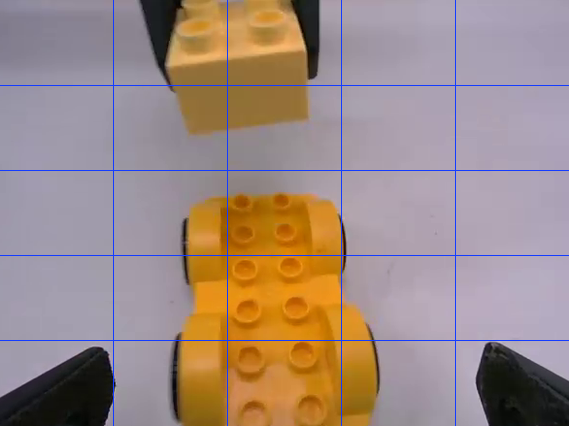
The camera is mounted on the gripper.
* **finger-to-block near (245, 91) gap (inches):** 2.7
